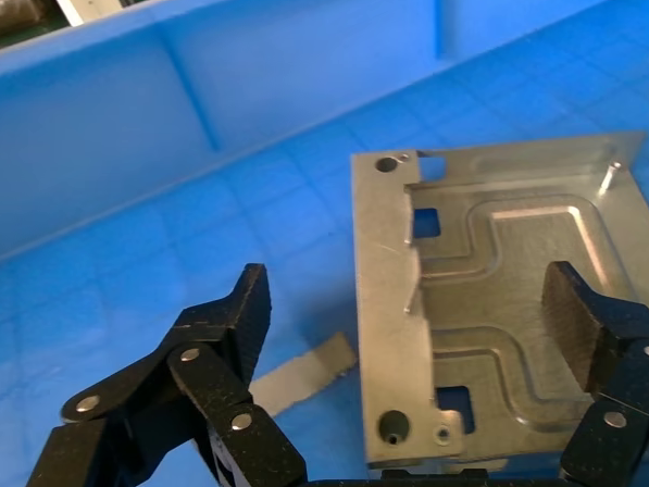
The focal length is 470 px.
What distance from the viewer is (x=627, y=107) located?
25.9 centimetres

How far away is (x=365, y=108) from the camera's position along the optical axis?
29.6 centimetres

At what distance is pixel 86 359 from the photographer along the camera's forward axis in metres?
0.220

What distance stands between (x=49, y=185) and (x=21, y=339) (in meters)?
0.076

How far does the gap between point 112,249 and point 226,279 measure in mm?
70

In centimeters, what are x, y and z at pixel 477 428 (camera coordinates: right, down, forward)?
(5.5, 6.7, 16.4)

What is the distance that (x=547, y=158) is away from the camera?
22.4cm

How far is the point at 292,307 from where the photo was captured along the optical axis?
0.714ft

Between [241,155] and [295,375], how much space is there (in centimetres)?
14.3

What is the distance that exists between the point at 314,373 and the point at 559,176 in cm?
15.2

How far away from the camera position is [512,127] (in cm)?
26.5

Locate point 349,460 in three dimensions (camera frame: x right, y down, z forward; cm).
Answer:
(1.0, 8.1, 17.5)

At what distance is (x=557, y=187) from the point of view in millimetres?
225

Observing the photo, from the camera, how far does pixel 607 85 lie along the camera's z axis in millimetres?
273

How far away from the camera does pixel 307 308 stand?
21.6 centimetres

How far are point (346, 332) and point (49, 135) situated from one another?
16.6cm

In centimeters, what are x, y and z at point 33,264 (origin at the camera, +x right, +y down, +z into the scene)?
(-15.1, 1.1, 26.3)
